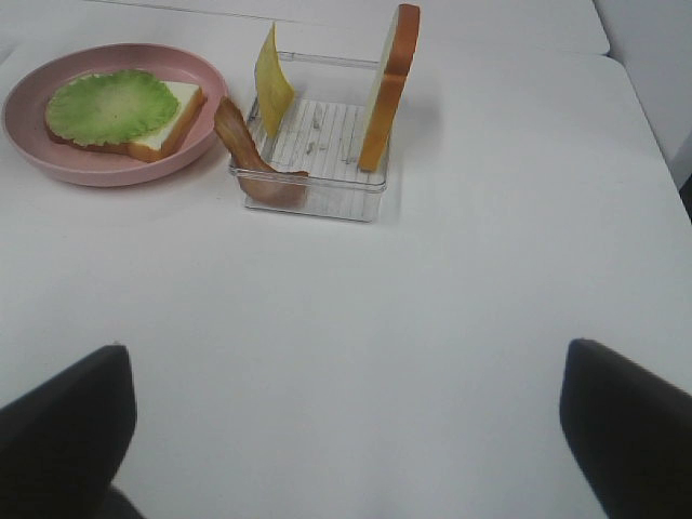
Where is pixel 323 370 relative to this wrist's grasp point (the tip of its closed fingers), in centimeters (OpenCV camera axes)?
(-1.6, 6.1, 26.4)

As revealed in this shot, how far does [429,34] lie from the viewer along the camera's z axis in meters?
0.697

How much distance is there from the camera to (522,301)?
1.414ft

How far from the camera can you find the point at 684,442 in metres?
0.083

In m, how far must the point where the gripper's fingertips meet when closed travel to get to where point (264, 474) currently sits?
0.250

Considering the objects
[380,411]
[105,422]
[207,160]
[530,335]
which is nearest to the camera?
[105,422]

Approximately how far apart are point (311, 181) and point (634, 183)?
31.8 cm

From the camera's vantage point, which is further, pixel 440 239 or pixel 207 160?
pixel 207 160

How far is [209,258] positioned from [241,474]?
17.5 centimetres

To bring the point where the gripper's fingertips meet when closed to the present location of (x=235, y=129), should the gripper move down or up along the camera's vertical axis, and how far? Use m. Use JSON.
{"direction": "up", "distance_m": 0.122}

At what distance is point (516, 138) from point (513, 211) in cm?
10.8

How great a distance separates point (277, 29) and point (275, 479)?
544 millimetres

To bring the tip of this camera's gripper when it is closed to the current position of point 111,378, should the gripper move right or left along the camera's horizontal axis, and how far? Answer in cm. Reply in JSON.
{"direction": "left", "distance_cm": 4.7}

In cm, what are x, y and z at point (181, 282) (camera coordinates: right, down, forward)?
(-13.0, 3.4, 42.7)

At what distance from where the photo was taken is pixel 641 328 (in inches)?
16.54

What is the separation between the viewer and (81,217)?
466 millimetres

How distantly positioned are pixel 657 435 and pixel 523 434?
0.972 feet

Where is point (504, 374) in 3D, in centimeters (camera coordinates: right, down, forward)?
(11.3, 9.7, 38.9)

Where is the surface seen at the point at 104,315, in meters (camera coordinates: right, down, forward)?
(-0.180, 0.056, 0.405)

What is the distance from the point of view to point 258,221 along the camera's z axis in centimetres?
47.4

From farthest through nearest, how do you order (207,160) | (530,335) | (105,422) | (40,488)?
1. (207,160)
2. (530,335)
3. (105,422)
4. (40,488)

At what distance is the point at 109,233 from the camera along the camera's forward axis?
457mm

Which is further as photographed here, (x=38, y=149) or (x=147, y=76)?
(x=147, y=76)

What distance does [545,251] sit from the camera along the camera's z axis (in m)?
0.466

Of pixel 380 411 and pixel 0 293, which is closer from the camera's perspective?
pixel 380 411

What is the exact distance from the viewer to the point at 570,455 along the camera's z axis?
1.159 feet

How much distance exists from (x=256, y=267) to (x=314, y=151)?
0.495ft
